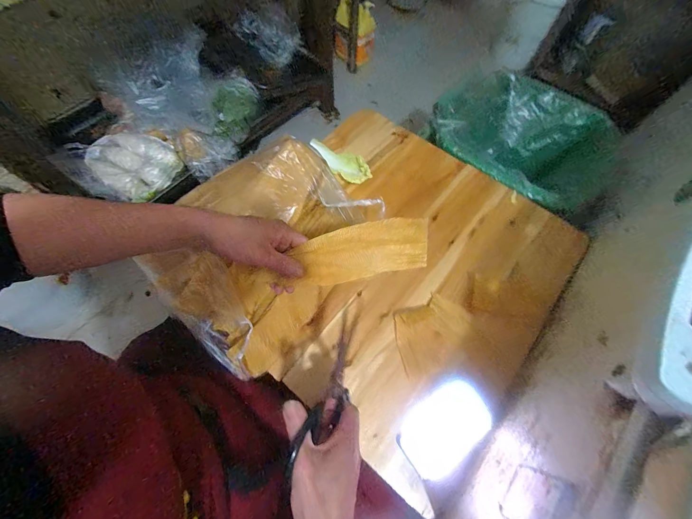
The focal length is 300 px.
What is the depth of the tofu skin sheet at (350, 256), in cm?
39.0
